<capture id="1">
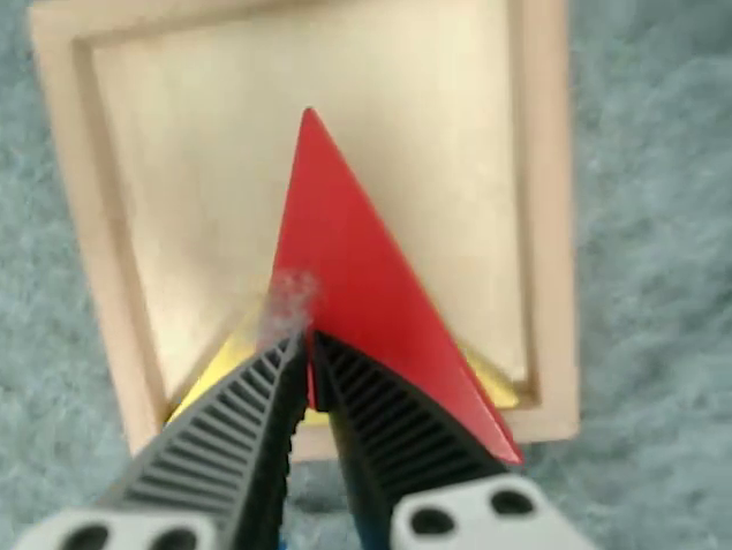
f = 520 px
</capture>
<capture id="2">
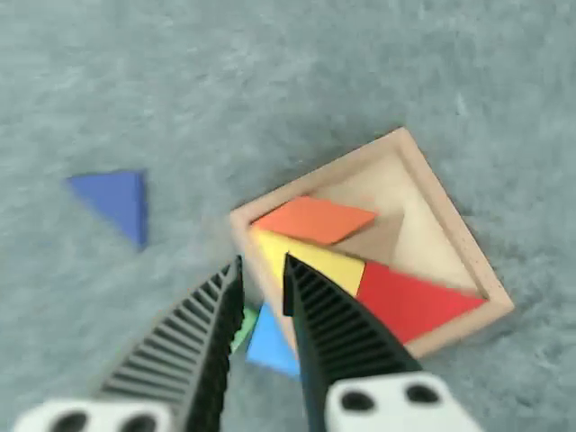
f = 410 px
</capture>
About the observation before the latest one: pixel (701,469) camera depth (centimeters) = 13
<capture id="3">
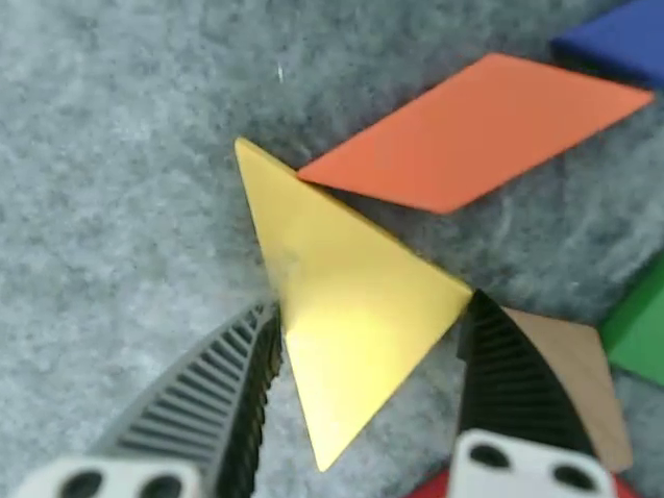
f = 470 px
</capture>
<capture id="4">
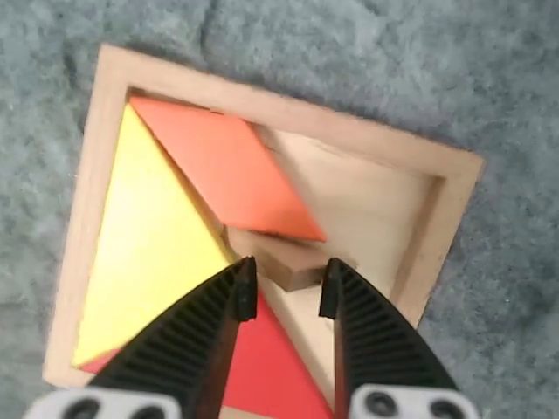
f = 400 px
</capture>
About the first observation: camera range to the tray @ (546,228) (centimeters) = 12
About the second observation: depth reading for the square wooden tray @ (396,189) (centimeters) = 22
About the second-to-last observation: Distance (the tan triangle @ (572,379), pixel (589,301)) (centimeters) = 2
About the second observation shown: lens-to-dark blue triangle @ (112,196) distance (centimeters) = 24
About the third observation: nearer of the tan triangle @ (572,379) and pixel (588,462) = pixel (588,462)
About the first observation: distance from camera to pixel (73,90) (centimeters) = 13
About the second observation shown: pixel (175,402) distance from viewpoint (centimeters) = 8
